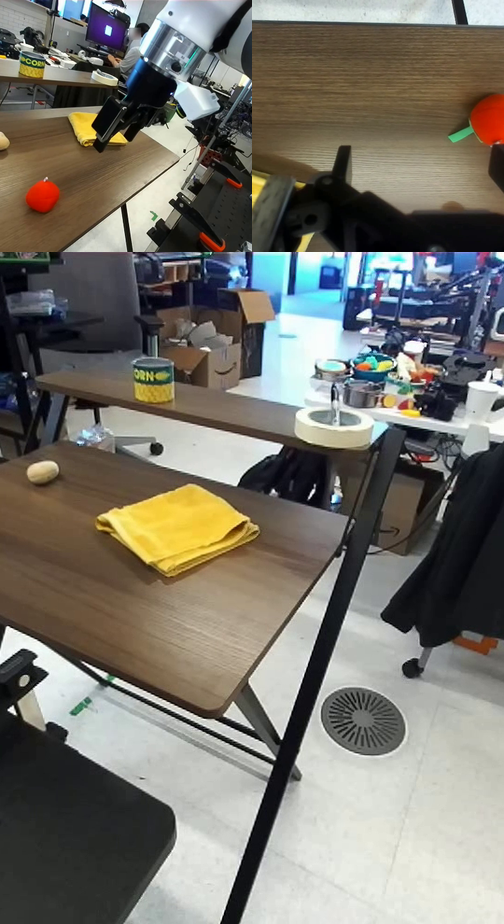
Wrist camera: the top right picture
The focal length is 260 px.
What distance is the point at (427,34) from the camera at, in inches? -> 10 in
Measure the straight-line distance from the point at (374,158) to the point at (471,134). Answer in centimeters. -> 12 cm
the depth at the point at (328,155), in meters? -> 0.33 m
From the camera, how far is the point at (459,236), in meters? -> 0.08 m
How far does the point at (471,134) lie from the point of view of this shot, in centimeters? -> 31 cm
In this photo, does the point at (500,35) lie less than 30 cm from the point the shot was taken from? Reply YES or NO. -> YES
